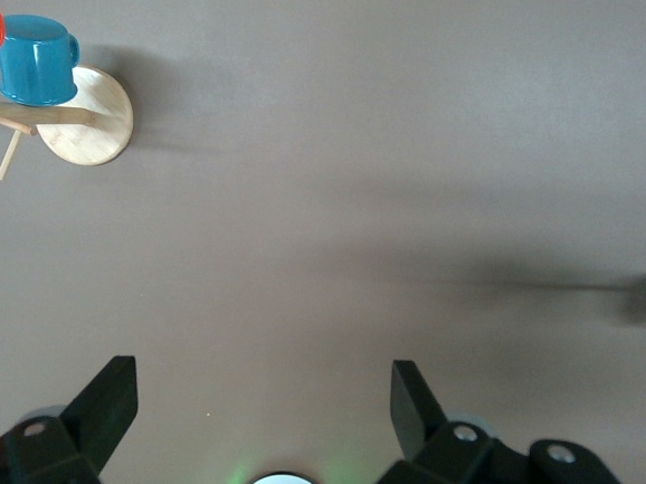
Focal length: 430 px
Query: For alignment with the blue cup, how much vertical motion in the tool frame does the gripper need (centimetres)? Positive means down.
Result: -20.3
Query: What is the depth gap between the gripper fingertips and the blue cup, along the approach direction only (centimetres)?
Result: 27.8
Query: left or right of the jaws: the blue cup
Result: left
